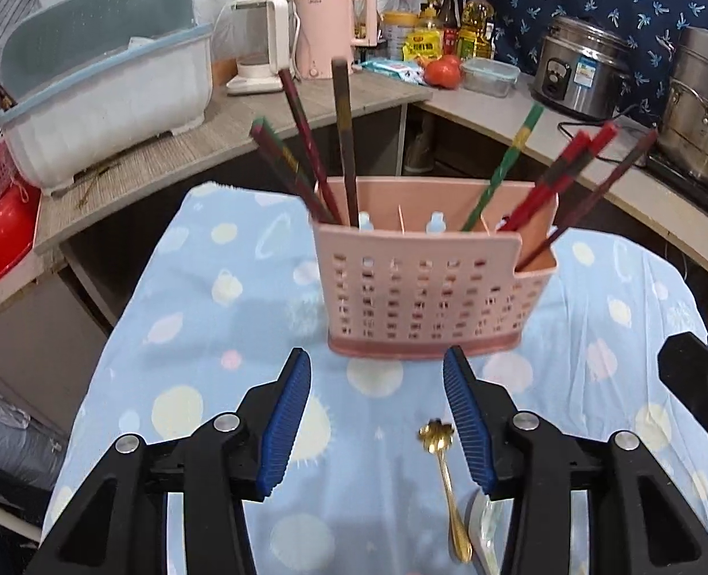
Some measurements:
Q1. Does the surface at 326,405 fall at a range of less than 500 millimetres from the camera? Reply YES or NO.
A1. YES.

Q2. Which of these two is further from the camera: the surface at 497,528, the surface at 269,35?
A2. surface at 269,35

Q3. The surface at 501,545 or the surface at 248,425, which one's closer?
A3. surface at 248,425

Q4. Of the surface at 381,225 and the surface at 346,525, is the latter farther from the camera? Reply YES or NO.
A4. NO.

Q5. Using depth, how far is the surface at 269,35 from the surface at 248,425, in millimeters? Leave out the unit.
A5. 768

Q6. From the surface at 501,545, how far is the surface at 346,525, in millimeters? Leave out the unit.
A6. 118

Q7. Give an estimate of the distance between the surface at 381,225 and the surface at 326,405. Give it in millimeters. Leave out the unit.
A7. 157

